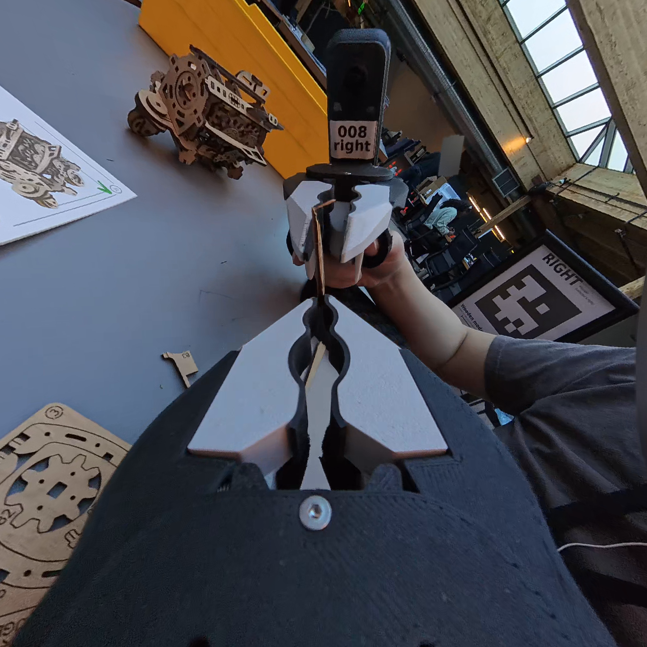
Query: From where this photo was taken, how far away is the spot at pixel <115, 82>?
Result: 24.0 centimetres
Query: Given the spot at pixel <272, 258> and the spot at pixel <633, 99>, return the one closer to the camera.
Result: the spot at pixel <272, 258>
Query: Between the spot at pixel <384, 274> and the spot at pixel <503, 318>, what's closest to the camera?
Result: the spot at pixel <384, 274>
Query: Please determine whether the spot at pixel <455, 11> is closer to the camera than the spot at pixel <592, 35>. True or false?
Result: false
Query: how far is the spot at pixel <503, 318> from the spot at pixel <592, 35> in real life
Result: 417.4 centimetres
